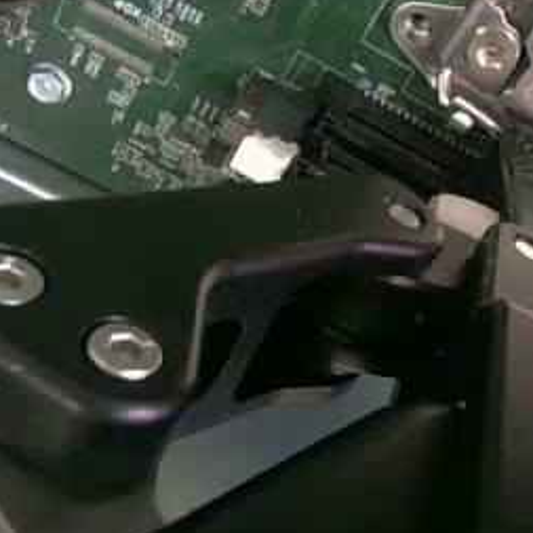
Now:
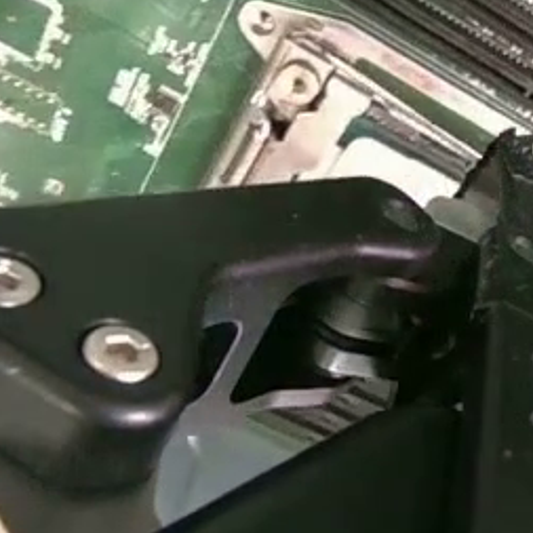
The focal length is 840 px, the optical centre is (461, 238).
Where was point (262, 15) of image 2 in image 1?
out of view
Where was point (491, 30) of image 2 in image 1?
out of view
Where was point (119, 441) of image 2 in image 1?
on the gripper
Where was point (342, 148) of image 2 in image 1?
out of view
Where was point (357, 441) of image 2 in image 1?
on the gripper
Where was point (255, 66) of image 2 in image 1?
out of view
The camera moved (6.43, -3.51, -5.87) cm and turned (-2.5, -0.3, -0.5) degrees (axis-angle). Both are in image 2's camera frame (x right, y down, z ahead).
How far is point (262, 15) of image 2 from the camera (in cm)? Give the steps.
Match in image 1: out of view, so can't triangulate
Depth ≈ 17.2 cm
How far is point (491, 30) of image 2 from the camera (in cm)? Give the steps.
Match in image 1: out of view, so can't triangulate
Depth ≈ 16.9 cm
